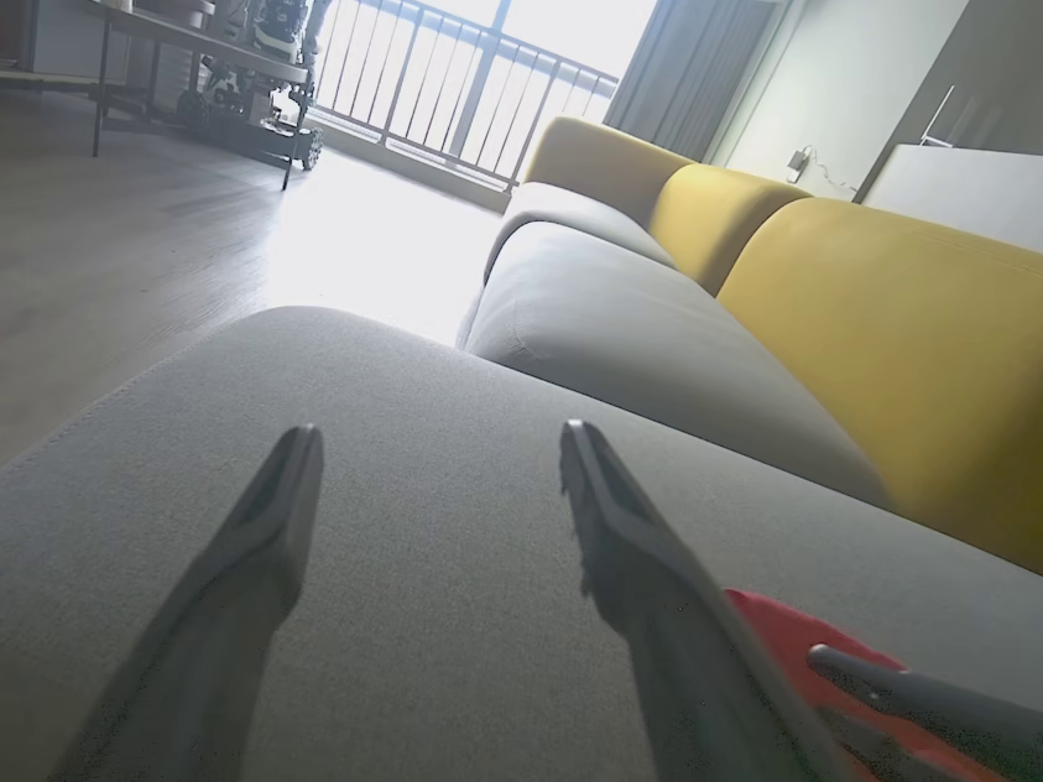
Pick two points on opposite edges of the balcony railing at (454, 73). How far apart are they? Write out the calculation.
Physical span: about 79.9 cm
Opposite edges: (423, 157), (474, 23)
Span in pixels = sqrt((474 - 423)^2 + (157 - 23)^2) = 143 px
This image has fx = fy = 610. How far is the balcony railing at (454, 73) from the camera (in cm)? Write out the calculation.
Distance = focal length * physical span / span in pixels = 610 * 79.9 / 143 = 340.8 cm
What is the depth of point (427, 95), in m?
3.584
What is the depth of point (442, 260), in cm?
219.9
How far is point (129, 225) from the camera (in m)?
1.572
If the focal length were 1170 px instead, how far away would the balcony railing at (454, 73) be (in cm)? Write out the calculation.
Distance = focal length * physical span / span in pixels = 1170 * 79.9 / 143 = 653.7 cm
